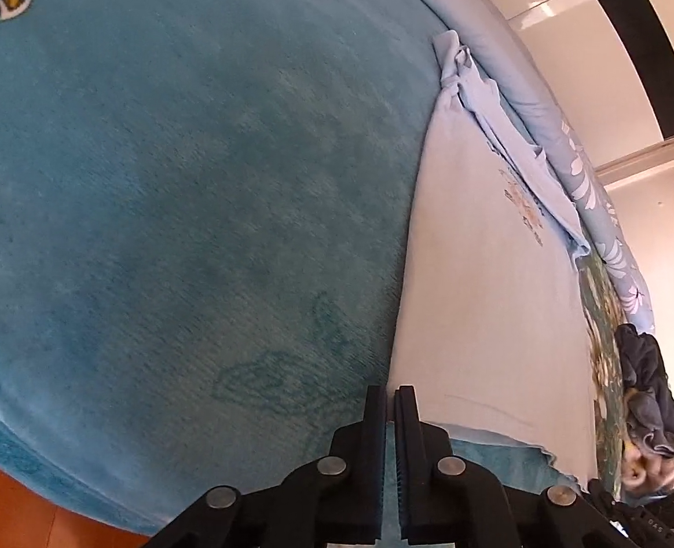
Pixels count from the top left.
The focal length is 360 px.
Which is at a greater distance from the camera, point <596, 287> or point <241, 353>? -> Point <596, 287>
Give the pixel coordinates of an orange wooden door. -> Not in this picture
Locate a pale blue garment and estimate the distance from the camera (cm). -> <483, 288>, 22 centimetres
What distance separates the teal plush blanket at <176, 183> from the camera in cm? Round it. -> Roughly 11 centimetres
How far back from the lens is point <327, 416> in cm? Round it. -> Roughly 12 centimetres
